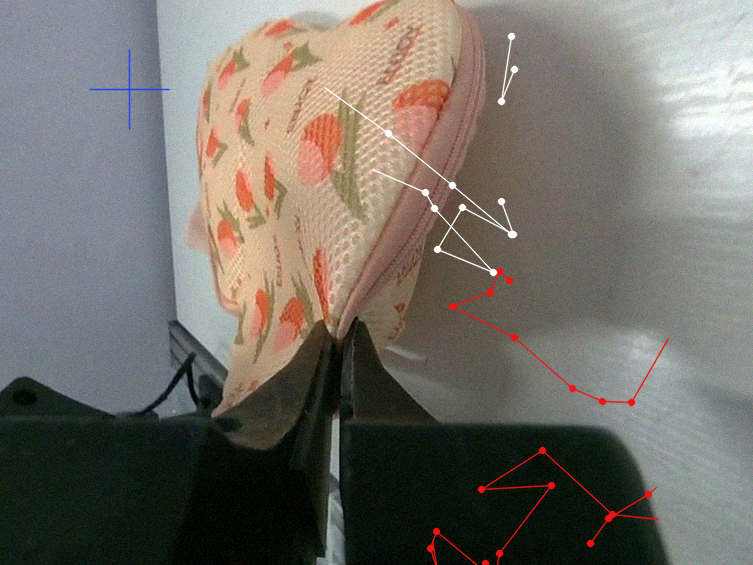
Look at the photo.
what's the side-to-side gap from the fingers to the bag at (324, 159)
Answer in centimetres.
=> Left by 0.7 cm
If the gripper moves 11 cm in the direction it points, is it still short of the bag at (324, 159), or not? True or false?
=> False
